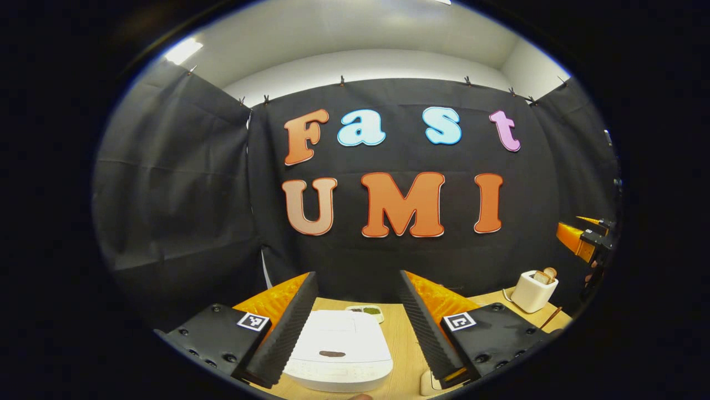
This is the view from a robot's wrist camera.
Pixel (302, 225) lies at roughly 90 centimetres from the camera.
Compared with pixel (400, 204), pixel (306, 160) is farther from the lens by 16 centimetres.
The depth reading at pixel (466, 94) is 62 centimetres.
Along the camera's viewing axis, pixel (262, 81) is 98 centimetres out.
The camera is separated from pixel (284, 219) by 96 centimetres.
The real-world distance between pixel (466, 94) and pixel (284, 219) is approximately 130 centimetres.
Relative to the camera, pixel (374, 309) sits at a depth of 65 centimetres.
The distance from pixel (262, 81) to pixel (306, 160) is 101 centimetres.
